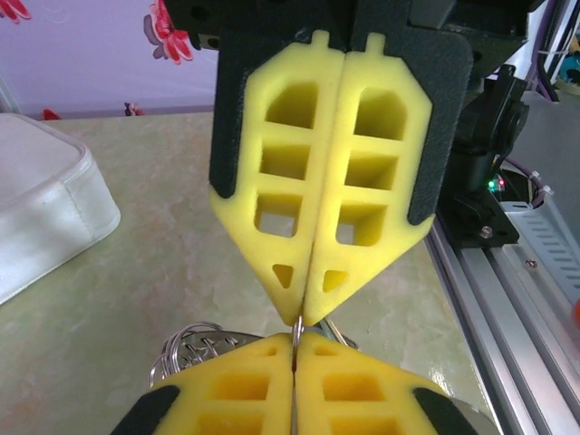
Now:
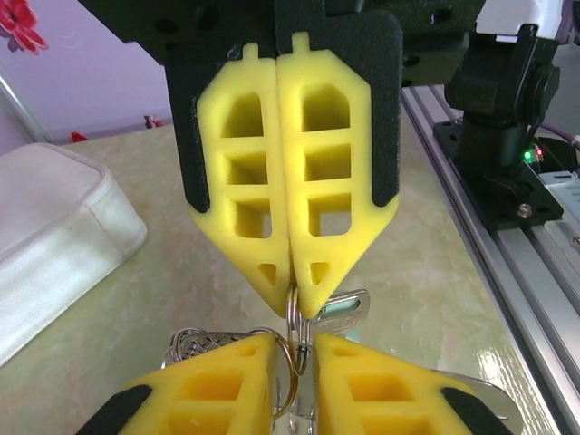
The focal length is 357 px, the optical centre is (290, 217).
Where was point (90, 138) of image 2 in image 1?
[63, 117]
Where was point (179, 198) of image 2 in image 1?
[158, 188]
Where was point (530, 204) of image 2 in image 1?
[491, 227]
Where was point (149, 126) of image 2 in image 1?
[128, 114]
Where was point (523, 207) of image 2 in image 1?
[485, 229]
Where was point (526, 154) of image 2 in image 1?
[490, 183]
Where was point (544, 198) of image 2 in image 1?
[503, 222]
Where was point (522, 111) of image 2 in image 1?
[495, 141]
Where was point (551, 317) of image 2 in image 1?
[503, 329]
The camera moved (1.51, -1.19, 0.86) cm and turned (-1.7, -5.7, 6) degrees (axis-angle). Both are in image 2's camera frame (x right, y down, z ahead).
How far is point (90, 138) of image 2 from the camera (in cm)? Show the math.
Match in image 1: (63, 117)
Lens distortion: small
Corrected for the turn = (63, 117) rotated by (1.7, 5.7, -6) degrees = (99, 133)
Parallax in x = 99 - 90 = 9 px, too small to triangulate
Estimated depth: about 76.1 cm
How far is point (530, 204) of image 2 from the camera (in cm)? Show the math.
Match in image 1: (491, 227)
Lens distortion: small
Corrected for the turn = (491, 227) rotated by (1.7, 5.7, -6) degrees = (540, 192)
Parallax in y = 192 - 204 = -12 px
Pixels from centre = 192 - 217 = -25 px
Depth = (focal length * move down - pixels from centre * move ahead) / parallax = (357 * (-1.19) - (-25) * 0.86) / (-12) = (-424.83 - (-21.5)) / (-12) = -403.33 / (-12) = 33.6 cm
